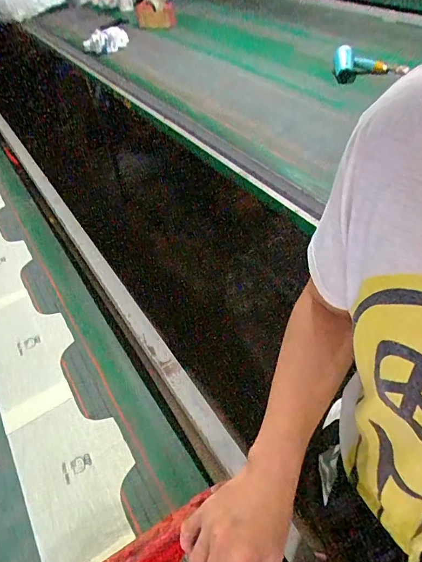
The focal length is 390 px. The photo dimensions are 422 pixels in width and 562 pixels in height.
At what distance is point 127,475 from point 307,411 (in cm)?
28.6

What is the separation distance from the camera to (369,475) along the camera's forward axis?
1.368ft

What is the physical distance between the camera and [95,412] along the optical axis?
2.053 feet

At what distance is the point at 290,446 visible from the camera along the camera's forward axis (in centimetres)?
42.8

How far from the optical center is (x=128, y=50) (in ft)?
4.989

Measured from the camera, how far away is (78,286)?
2.738 ft

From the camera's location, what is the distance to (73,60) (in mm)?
1430

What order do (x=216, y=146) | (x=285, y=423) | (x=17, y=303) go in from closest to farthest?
(x=285, y=423)
(x=17, y=303)
(x=216, y=146)

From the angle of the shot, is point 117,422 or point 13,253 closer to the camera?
point 117,422

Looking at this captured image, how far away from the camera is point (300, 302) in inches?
19.45

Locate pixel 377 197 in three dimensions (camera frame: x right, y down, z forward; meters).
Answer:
(0.121, -0.061, 0.288)

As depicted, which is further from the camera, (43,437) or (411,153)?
(43,437)

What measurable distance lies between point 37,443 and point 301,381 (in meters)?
0.421

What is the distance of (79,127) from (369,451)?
170.7 centimetres

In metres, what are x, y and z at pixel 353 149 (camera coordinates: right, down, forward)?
(0.109, -0.101, 0.305)

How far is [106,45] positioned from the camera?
1671mm

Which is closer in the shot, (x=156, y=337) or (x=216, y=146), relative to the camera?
(x=156, y=337)

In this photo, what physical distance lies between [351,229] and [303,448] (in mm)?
248

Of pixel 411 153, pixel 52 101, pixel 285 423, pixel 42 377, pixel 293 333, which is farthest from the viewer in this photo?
pixel 52 101

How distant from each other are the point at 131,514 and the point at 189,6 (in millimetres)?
2618

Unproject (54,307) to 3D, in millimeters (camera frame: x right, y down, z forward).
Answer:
(-314, 54, 782)

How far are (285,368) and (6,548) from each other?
46.5 centimetres

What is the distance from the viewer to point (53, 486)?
554mm
